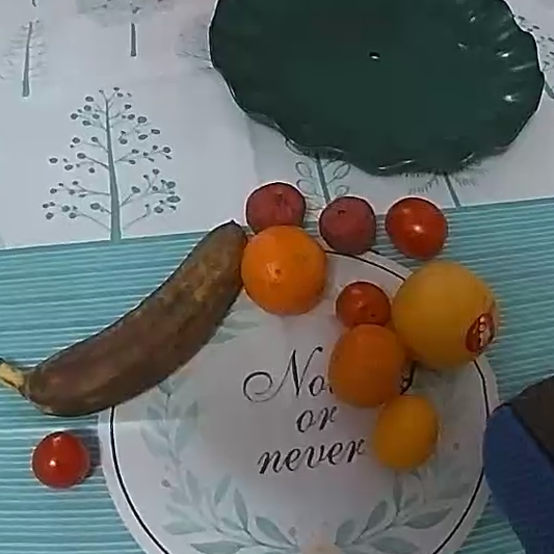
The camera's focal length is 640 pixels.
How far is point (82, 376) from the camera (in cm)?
29.3
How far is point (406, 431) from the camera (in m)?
0.271
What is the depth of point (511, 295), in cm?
33.6
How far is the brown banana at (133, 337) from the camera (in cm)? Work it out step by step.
Physical size ≈ 12.4 cm
Edge pixels: (30, 401), (240, 273)
Size in pixels = √((240 − 30)² + (401 − 273)²) = 246 px
Depth = focal length × physical size / size in pixels = 640 × 12.4 / 246 = 32.3 cm
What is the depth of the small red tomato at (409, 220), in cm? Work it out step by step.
Physical size ≈ 3.6 cm
Edge pixels: (394, 204), (439, 250)
Size in pixels = √((439 − 394)² + (250 − 204)²) = 64 px
Depth = focal length × physical size / size in pixels = 640 × 3.6 / 64 = 36.0 cm
